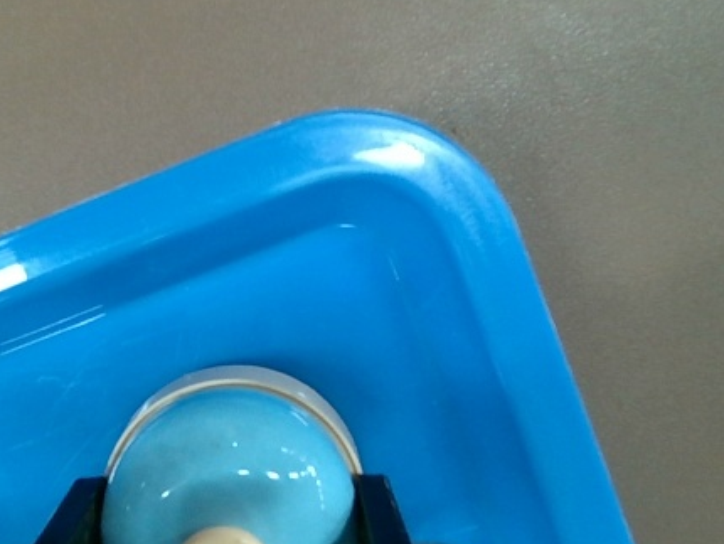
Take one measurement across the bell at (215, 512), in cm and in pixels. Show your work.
Actual size ≈ 5.3 cm
Edge pixels: (103, 508), (352, 518)
Size in the image = √((352 - 103)² + (518 - 508)²) = 249 px
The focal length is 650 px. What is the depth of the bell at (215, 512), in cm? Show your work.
Distance from the camera = focal length · actual size / size in the image = 650 · 5.3 / 249 = 13.8 cm
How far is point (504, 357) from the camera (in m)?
0.140
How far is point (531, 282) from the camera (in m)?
0.137
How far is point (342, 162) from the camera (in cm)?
13.7
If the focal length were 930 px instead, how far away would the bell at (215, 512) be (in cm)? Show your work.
Distance from the camera = focal length · actual size / size in the image = 930 · 5.3 / 249 = 19.8 cm
